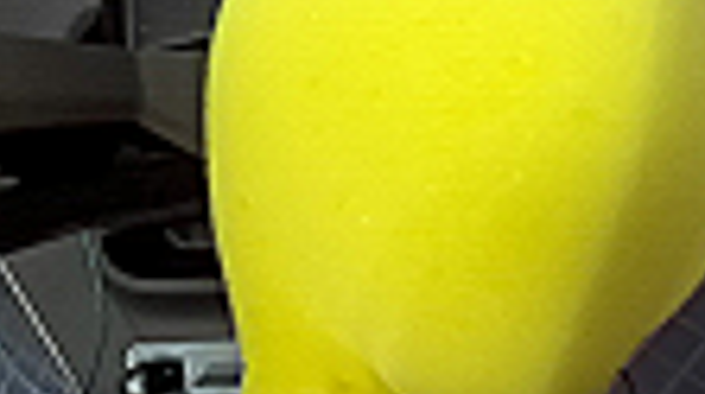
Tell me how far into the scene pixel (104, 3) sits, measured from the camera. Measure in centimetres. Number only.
43.6
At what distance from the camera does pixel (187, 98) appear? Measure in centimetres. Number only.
24.7
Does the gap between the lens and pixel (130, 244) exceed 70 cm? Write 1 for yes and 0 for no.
0
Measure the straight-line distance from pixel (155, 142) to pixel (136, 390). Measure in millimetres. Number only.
281
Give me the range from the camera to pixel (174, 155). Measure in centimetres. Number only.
26.4
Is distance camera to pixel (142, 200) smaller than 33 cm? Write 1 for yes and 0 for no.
1
